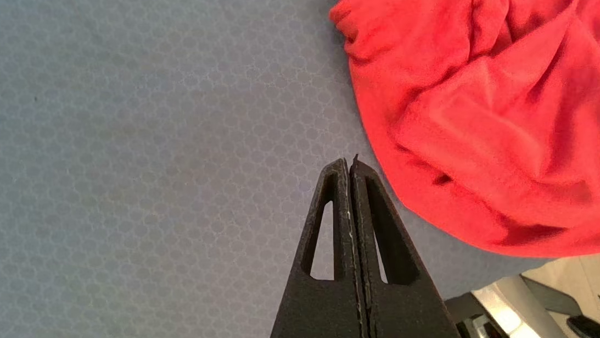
1. How far is it from the surface at (444,225) over to the surface at (304,21)? Report lengths in centimetres. Round it. Tell me briefly.
Measured point to point, the surface at (444,225) and the surface at (304,21) are 14 cm apart.
2. How far apart, point to point, are the garment at pixel (513,108) and the surface at (258,37)? Report lengths in centimetres. Round it. Tell me briefly.
Between the garment at pixel (513,108) and the surface at (258,37), the distance is 15 cm.
3. What's the range from the camera to the surface at (444,225)? Report lengths in centimetres. Round it. Tell me briefly.
The camera is separated from the surface at (444,225) by 20 cm.
4. What is the distance between the camera and the garment at pixel (513,108)? Report lengths in centimetres. Round it. Tell me briefly.
Measured from the camera, the garment at pixel (513,108) is 20 cm away.
5. From this vantage point, how far off is the surface at (259,108)? Report lengths in centimetres. Round it. Tell me briefly.
The surface at (259,108) sits 21 cm from the camera.
6. What's the distance from my viewpoint to the surface at (216,166)? Report lengths in centimetres. Round it. Tell me briefly.
The estimated depth of the surface at (216,166) from the camera is 21 cm.
7. How far apart are the surface at (312,103) and the surface at (531,176) in real space, point to point? Report lengths in centimetres. Round it. Tell me briefly.
The distance of the surface at (312,103) from the surface at (531,176) is about 13 cm.
